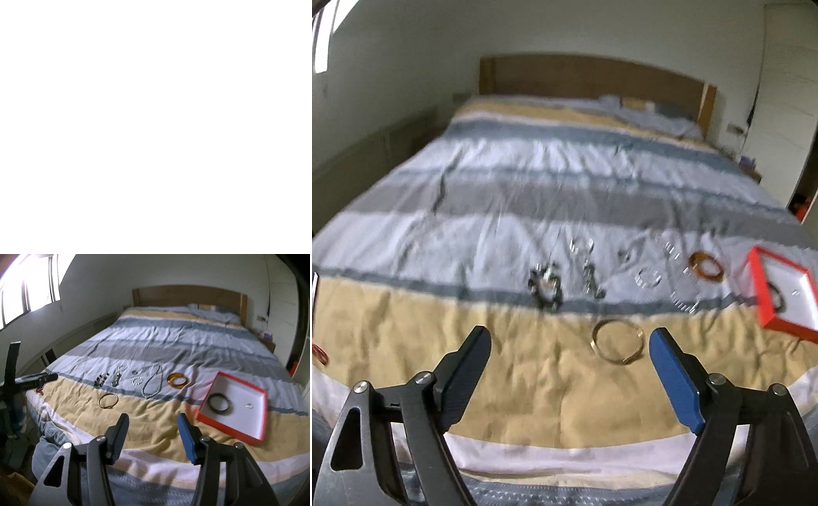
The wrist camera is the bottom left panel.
how far is the point at <65, 312> from the wooden headboard at pixel <190, 295> in real life
a) 69.3 in b) 42.3 in
a) 69.3 in
Please report the distance between the lens and the red-rimmed white box at pixel <228, 428>.
a) 8.9 in b) 18.7 in c) 82.5 in d) 39.3 in
a) 8.9 in
Let me know the depth of the point at <133, 463>.
a) 3.7 in b) 17.3 in c) 8.0 in d) 37.5 in
c) 8.0 in
With the point at <65, 312> as zero, what's the depth of the point at <198, 303>?
a) 14.3 in b) 3.5 in c) 1.7 in d) 7.1 in
a) 14.3 in
Please estimate how far the point at <197, 463> lies from the red-rimmed white box at pixel <228, 428>.
a) 8.9 in b) 5.2 in c) 26.8 in d) 15.5 in
a) 8.9 in
